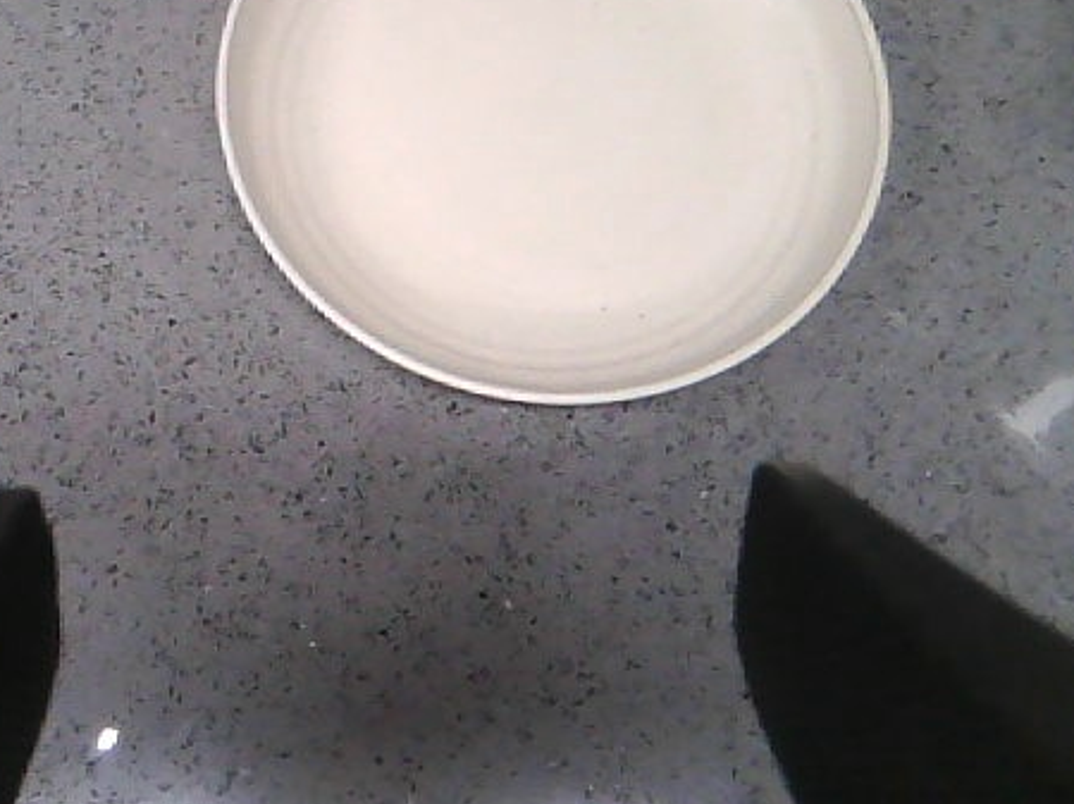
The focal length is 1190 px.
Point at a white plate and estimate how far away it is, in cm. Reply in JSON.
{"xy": [552, 94], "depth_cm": 36.7}
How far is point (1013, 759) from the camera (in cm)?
7.3
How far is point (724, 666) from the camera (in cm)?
31.3
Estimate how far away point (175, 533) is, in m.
0.325
